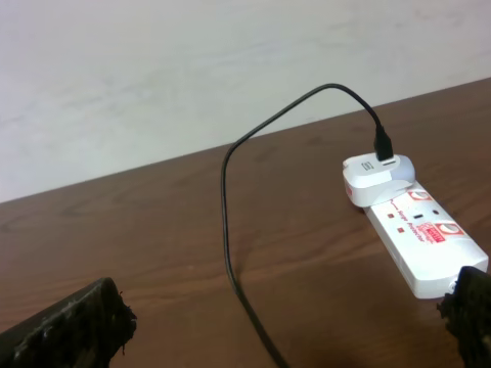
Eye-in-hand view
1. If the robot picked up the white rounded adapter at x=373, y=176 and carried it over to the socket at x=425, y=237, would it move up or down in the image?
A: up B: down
B
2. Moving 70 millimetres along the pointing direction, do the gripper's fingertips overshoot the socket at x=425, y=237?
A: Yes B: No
B
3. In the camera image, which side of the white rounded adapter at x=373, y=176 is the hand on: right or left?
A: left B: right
A
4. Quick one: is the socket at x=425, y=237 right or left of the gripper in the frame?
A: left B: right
B
